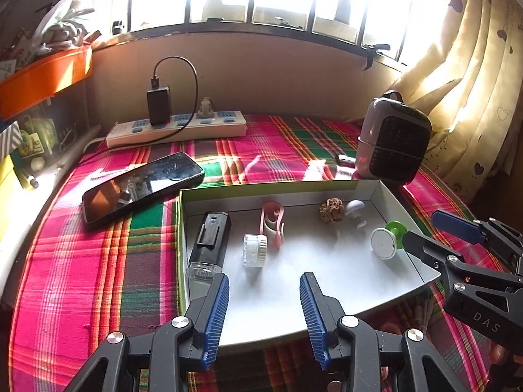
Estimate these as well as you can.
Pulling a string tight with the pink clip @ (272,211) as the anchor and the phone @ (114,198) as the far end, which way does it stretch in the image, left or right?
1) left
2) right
1
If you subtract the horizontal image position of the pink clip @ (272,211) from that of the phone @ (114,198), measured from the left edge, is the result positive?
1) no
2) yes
1
